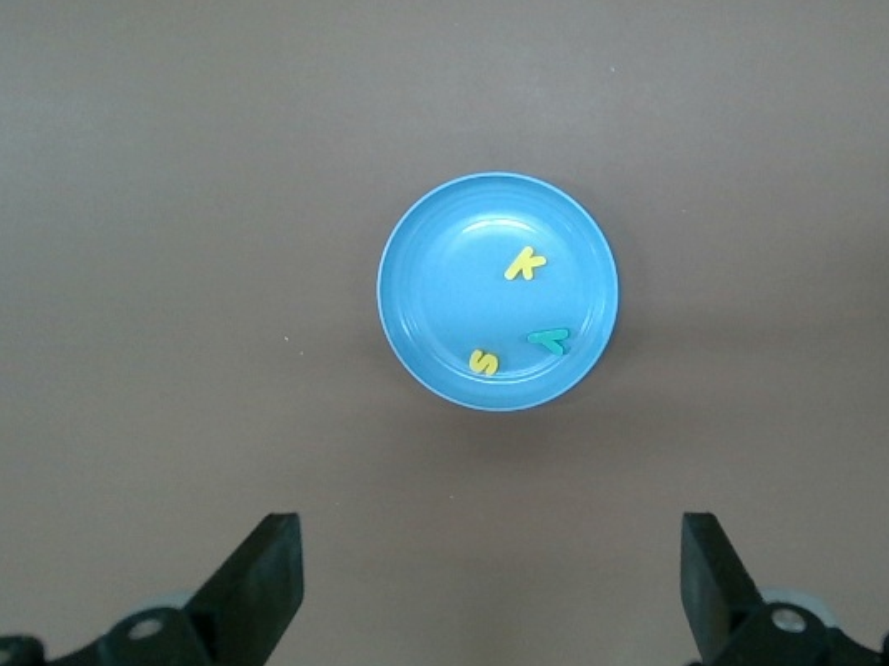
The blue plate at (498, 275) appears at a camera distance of 54.4 cm.
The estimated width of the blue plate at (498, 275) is 19.6 cm.
